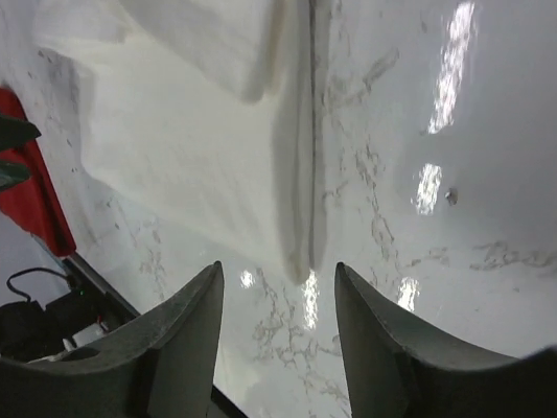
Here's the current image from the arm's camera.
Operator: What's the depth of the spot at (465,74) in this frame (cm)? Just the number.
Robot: 13.4
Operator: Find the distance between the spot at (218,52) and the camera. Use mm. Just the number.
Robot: 215
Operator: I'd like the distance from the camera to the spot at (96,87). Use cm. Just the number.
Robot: 31.9
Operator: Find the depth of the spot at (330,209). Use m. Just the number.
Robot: 0.204
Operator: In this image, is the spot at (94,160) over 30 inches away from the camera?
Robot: no
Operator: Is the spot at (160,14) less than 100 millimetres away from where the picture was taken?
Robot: no
